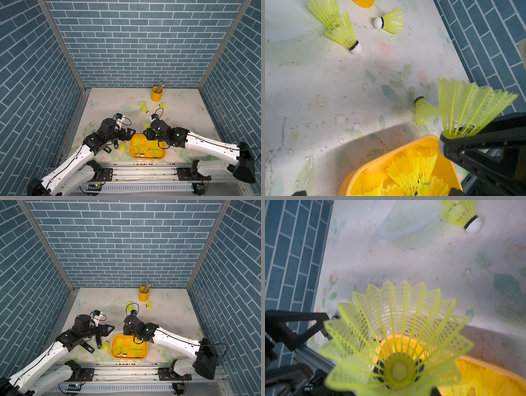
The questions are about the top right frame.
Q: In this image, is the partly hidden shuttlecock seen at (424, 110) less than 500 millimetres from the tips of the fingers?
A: Yes.
